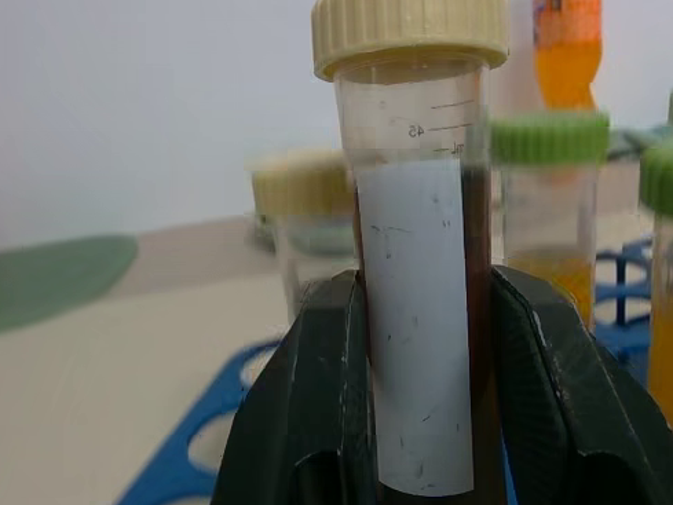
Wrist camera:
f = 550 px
Query: Please tell me whether the point at (103, 274) or the maroon tube at pixel (416, 280) is farther from the camera. Return JSON.
Result: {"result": "point at (103, 274)"}
Query: What distance is the point at (501, 322) from the camera at? Answer in m. No need to be exact. Return JSON.
Result: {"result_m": 0.08}
Query: What is the distance between the camera and the point at (497, 351)? Answer in m. No need to be exact. Return JSON.
Result: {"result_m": 0.09}
Query: Estimate the distance from the camera to the point at (373, 121). Answer in m. No need to be exact. Return JSON.
Result: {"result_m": 0.08}
Query: The point at (501, 322) and the point at (373, 121): distance? Answer in m. No need to be exact. Return JSON.
Result: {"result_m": 0.04}
Query: camera to the point at (592, 125) distance pls
Answer in m. No need to be exact. Return JSON.
Result: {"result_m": 0.15}
Query: Could you estimate how far the point at (365, 10) is from the camera? Answer in m. No need to be exact. Return JSON.
Result: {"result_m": 0.08}
